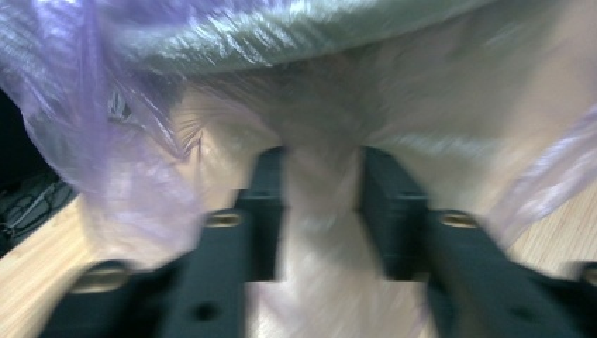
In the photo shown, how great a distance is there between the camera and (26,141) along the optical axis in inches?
52.42

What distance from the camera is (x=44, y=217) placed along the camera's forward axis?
1.405 m

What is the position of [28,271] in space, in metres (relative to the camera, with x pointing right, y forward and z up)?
(-0.286, 0.322, -0.108)

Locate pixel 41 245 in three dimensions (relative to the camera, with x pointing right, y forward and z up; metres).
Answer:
(-0.290, 0.342, -0.086)

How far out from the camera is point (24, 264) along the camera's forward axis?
33.0 centimetres

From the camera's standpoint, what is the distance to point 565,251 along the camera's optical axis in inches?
7.71

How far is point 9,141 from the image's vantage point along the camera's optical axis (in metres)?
1.305

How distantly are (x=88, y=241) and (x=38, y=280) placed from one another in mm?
55

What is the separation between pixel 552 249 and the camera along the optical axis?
198mm

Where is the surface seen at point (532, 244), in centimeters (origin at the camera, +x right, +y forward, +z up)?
(15.8, 20.4, -5.1)

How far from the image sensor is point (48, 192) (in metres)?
1.523

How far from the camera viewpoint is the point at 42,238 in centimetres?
34.9

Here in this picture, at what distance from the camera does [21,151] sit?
135.9cm
